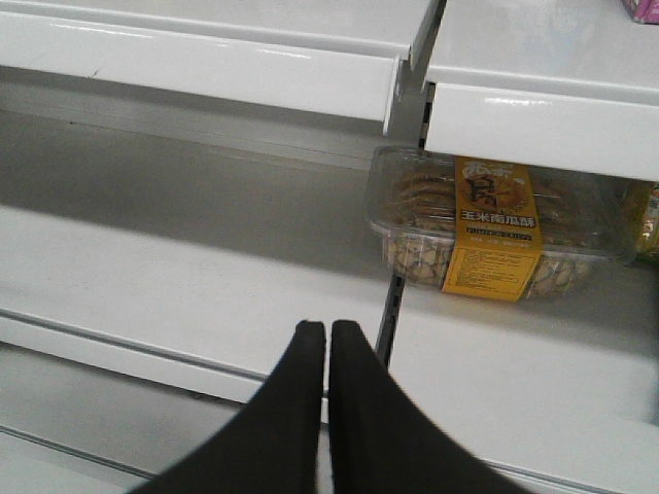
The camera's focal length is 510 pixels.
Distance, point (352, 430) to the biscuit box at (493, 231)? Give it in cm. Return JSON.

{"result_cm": 40.4}

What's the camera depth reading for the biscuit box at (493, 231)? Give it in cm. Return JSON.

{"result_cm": 45.2}

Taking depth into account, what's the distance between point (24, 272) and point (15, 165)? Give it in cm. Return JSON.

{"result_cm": 23.1}

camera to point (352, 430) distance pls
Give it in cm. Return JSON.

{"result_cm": 7.4}

